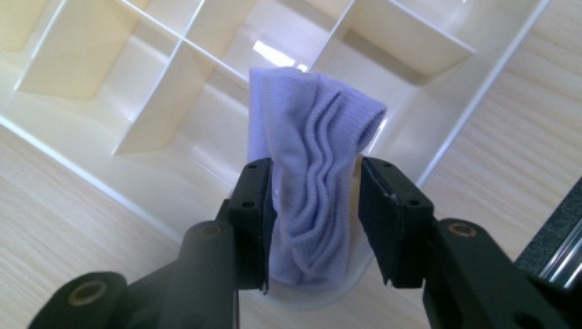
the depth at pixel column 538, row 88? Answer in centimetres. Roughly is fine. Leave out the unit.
18
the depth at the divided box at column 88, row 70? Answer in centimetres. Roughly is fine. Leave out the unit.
17
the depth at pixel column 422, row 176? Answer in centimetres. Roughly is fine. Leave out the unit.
10
